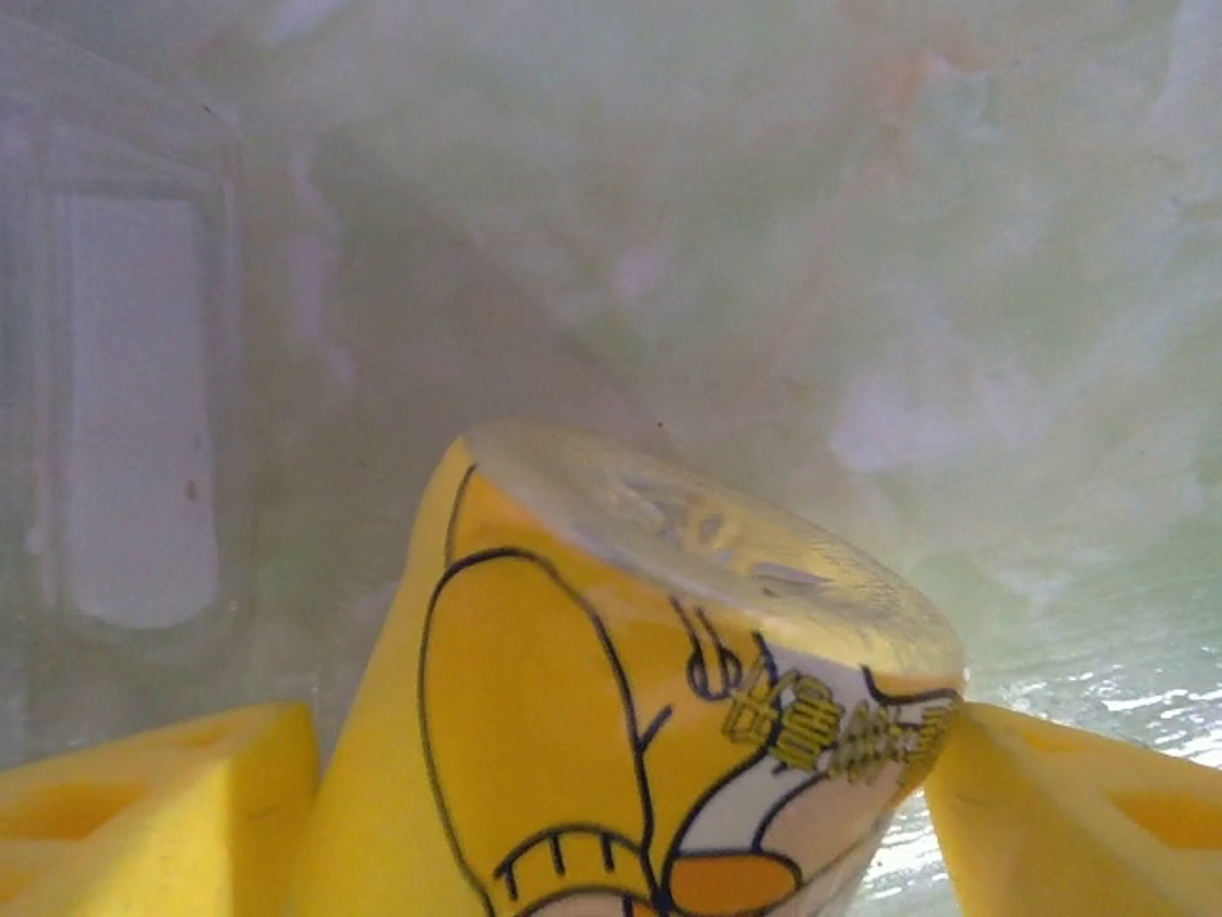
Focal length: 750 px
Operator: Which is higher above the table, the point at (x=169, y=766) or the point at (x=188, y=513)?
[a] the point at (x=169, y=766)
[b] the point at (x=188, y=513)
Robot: [a]
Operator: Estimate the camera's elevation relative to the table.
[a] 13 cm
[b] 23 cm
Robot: [a]
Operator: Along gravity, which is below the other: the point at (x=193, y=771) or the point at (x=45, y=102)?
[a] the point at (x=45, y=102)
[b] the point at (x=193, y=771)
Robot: [a]
